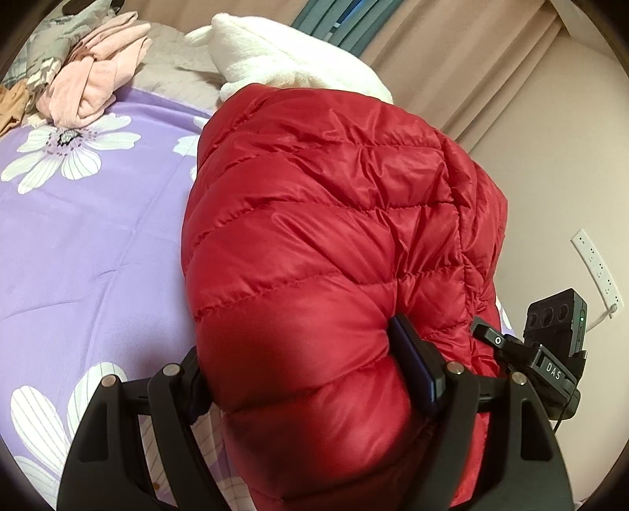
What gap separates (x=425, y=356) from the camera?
0.074m

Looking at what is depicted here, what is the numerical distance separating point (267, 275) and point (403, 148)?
8.5cm

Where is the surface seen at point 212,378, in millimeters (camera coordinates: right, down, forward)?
(-35, 41, 71)

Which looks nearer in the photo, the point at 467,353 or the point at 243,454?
the point at 243,454

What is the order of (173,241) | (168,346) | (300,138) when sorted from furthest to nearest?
(173,241) → (168,346) → (300,138)

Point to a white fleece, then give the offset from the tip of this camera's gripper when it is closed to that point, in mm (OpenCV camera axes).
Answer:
(291, 59), offset (-36, -370, 172)

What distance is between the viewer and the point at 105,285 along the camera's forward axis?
0.476 ft

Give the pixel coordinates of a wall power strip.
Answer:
(598, 271)

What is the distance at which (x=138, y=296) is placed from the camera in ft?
0.523

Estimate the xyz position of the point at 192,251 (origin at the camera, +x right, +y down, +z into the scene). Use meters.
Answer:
(-0.049, -0.003, 0.089)

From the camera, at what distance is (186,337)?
165mm

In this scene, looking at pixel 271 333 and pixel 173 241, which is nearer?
pixel 271 333

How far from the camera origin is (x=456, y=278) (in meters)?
0.101

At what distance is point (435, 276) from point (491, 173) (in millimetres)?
1435

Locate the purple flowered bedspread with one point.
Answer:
(91,220)

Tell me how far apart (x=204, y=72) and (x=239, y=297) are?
527 millimetres

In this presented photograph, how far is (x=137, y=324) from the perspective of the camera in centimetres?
14.6

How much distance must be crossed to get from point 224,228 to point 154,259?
155 mm

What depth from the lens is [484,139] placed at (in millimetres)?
1071

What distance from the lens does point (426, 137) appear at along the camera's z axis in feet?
0.338
